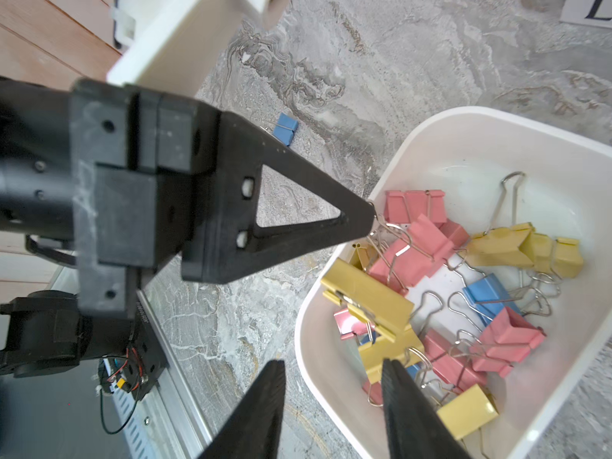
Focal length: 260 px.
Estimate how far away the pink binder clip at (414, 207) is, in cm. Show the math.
Actual size ≈ 5.3 cm
Opposite edges: (385, 207), (444, 207)
Size in pixels = 444 - 385 = 59 px
Depth = focal length · actual size / size in pixels = 260 · 5.3 / 59 = 23.4 cm
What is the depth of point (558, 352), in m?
0.166
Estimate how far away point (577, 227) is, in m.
0.202
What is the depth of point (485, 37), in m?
0.271
